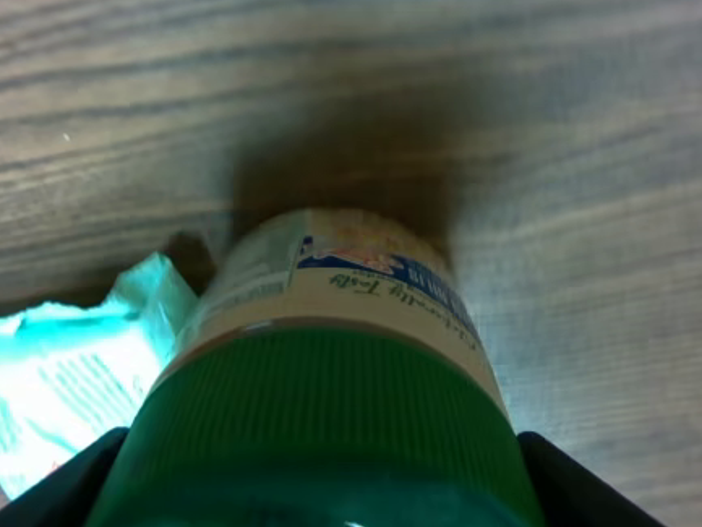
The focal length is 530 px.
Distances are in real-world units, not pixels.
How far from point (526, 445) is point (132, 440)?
0.062 meters

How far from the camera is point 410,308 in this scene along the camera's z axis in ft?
0.313

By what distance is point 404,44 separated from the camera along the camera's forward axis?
11.9cm

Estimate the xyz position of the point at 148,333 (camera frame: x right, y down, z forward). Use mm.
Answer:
(-47, 16, 120)

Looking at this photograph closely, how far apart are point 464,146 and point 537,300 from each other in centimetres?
4.6

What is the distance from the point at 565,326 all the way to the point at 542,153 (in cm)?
4.8

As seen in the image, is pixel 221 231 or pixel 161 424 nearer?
pixel 161 424

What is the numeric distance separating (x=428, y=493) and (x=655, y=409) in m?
0.118

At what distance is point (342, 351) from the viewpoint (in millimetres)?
81

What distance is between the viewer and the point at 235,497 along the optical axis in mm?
63

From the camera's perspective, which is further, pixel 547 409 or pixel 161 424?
pixel 547 409

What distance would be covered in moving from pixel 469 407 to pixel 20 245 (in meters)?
0.130

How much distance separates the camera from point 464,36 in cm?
11.8

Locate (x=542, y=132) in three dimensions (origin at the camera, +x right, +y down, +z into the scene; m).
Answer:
(0.045, -0.031, 0.125)

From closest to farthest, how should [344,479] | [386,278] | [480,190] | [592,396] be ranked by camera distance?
[344,479] → [386,278] → [480,190] → [592,396]

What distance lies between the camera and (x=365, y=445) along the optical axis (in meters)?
0.066

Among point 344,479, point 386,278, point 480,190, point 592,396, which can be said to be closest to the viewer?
point 344,479

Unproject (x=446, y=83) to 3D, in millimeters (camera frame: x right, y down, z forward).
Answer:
(22, -41, 122)

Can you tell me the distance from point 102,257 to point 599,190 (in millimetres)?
131

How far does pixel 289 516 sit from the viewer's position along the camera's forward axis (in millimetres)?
64

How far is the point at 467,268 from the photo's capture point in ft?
0.456

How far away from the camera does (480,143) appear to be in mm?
127

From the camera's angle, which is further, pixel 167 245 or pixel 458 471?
pixel 167 245
